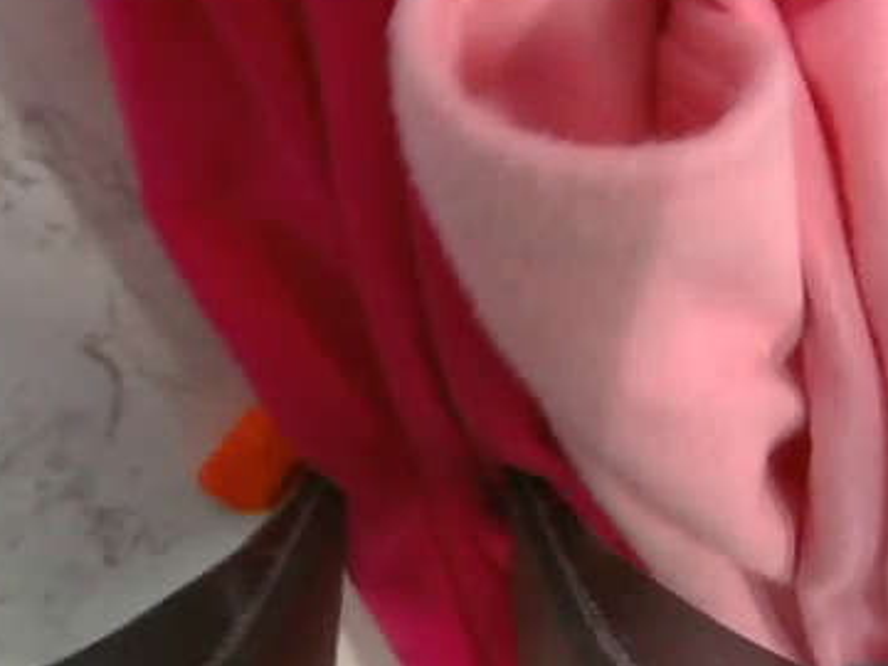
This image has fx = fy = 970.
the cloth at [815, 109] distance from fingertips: 8.2 centimeters.
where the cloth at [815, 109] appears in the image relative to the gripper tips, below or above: Above.
